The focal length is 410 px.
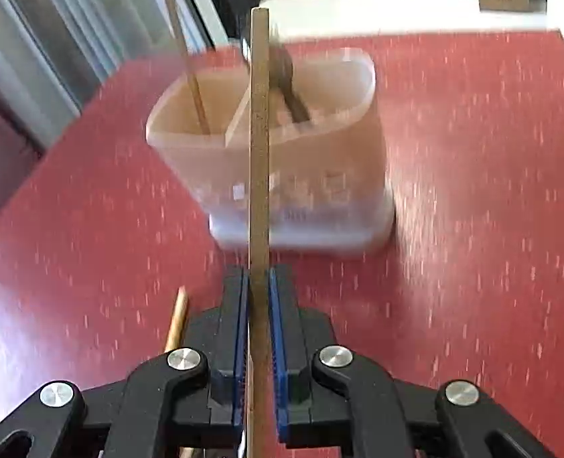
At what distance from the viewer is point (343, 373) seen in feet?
0.259

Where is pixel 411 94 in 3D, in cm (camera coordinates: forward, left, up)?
(42.0, -14.4, 14.3)

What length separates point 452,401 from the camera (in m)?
0.069

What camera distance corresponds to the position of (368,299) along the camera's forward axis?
296 millimetres

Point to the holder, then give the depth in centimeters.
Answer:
[299, 146], 24.3 centimeters

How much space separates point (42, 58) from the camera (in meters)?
0.992

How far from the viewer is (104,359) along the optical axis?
32.5 centimetres

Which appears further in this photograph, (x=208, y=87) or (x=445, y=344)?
(x=208, y=87)

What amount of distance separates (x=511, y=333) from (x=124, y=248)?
14.09 inches

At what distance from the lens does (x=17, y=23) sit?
892 mm

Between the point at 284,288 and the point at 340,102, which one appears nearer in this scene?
the point at 284,288

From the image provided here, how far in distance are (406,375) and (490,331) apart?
2.56 inches

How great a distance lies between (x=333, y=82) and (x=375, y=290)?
15.3 cm

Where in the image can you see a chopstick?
(257, 146)

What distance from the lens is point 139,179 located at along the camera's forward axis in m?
0.468

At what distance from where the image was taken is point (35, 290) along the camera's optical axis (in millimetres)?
403

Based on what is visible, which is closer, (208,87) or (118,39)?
(208,87)

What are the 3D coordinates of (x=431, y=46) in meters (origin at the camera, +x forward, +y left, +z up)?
(0.466, -0.195, 0.226)

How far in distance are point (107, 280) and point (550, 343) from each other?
15.14 inches
